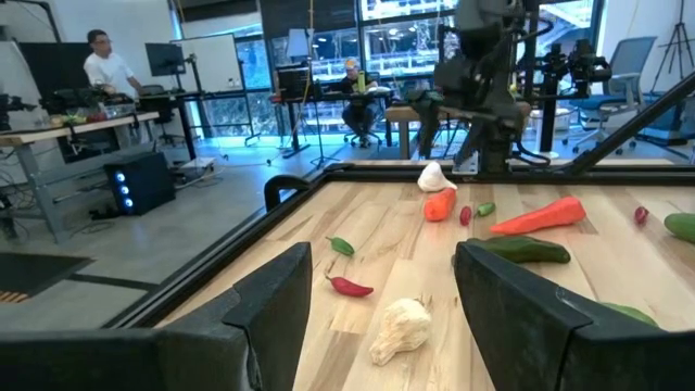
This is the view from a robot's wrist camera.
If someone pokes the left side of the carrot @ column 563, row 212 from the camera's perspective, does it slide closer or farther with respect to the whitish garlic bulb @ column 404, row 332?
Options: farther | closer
farther
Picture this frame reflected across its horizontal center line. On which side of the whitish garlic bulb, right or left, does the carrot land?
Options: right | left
right
